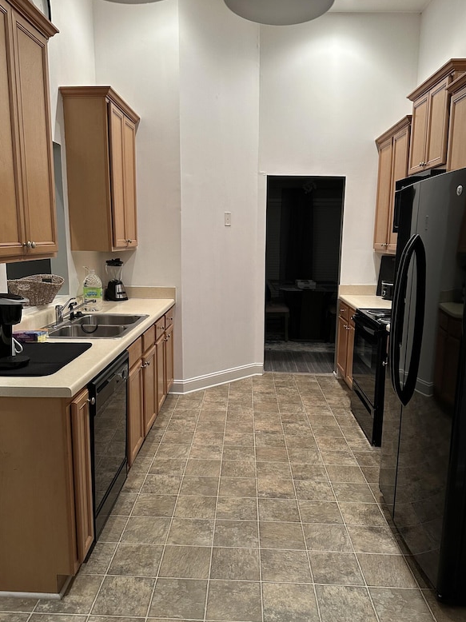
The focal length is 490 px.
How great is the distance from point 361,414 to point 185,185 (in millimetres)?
2503

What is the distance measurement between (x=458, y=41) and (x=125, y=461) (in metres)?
4.19

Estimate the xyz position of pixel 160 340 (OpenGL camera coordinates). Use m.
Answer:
(-0.58, -0.23, -3.86)

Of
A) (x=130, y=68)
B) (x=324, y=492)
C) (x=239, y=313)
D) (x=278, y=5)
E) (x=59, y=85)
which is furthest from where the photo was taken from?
(x=239, y=313)

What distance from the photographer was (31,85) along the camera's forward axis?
2341 millimetres

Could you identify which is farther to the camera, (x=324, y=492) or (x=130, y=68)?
(x=130, y=68)

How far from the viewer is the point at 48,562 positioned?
6.49 feet

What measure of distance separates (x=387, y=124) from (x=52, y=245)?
3.92 m

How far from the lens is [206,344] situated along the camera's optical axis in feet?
15.9

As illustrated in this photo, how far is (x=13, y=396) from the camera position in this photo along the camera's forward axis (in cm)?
186

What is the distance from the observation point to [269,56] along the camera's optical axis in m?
4.98

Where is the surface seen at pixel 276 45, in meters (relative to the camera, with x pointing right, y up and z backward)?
(0.44, 2.66, -4.96)

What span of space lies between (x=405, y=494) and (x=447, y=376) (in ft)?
2.50

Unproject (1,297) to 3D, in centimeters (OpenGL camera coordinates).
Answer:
(-95, 5, -199)

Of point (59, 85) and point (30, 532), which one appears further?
point (59, 85)

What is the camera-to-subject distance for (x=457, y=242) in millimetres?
1907

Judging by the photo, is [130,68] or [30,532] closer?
[30,532]

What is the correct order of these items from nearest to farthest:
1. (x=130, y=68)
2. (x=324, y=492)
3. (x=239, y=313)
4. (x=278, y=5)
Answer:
(x=278, y=5)
(x=324, y=492)
(x=130, y=68)
(x=239, y=313)

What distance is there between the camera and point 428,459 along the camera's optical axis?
214cm

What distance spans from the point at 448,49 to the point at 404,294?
10.1ft

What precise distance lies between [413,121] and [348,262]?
1.62m

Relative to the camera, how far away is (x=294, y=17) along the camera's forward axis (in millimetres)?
2394

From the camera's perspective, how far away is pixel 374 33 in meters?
4.99
